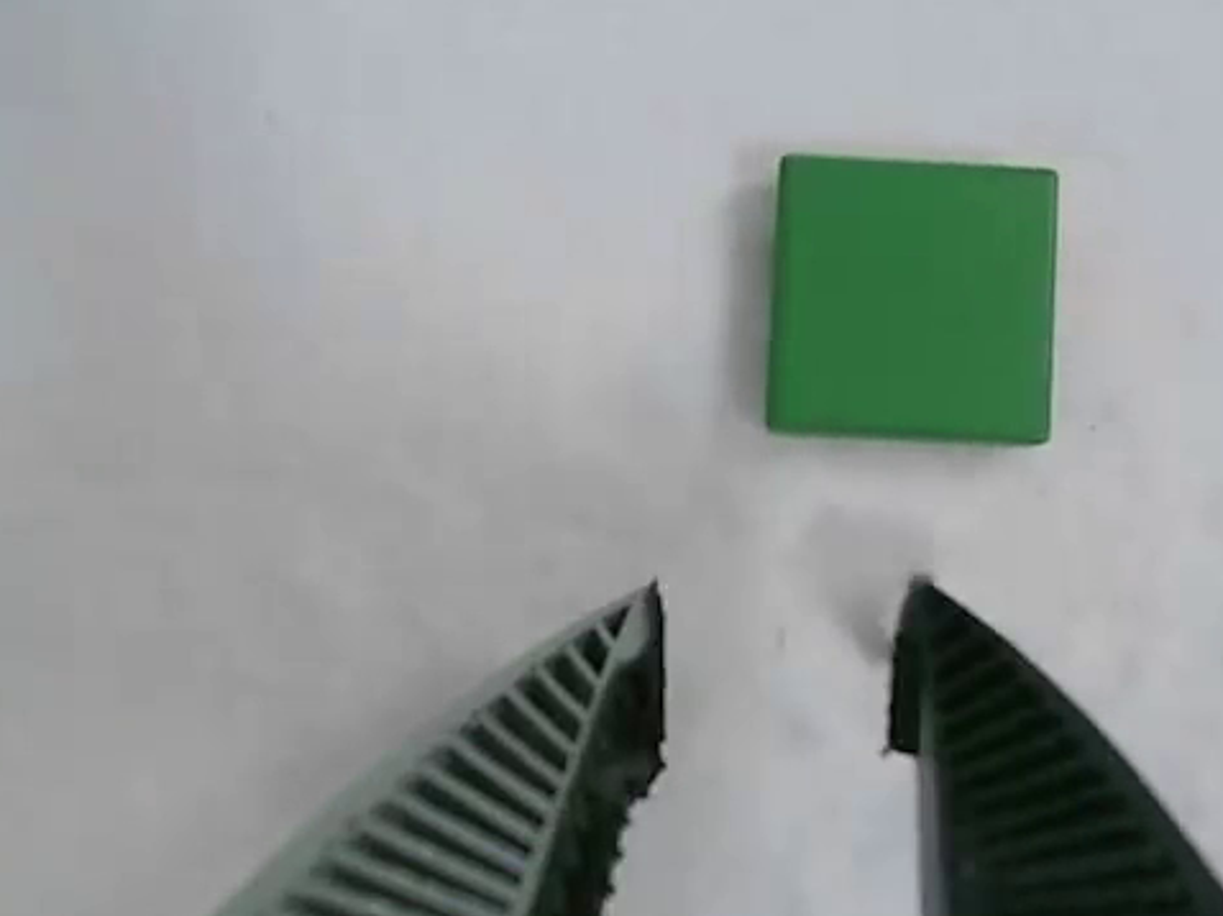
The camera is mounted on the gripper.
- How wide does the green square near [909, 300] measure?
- 3.4cm
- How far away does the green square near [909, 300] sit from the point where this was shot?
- 14.2cm
